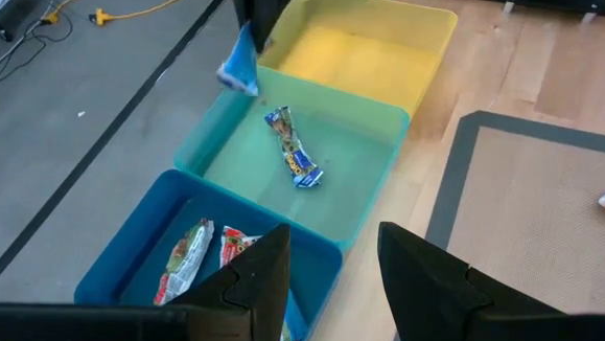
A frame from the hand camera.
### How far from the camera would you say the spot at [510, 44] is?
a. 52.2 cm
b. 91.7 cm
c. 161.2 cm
a

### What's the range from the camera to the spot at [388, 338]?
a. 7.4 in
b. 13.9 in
b

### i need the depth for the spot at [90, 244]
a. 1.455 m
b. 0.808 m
a

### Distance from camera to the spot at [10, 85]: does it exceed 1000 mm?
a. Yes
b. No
a

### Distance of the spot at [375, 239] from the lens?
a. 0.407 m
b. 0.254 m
a

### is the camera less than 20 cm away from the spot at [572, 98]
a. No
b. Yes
a

